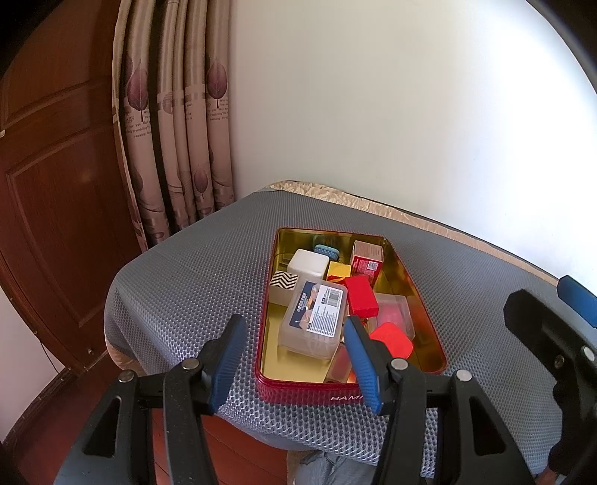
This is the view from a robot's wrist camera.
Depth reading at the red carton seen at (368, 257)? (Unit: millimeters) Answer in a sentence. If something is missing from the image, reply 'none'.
The depth is 310 mm.
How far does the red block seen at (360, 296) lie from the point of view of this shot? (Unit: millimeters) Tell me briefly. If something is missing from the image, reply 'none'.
Looks like 259 mm.
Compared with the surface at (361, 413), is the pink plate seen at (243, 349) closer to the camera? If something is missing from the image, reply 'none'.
none
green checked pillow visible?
no
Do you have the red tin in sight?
yes
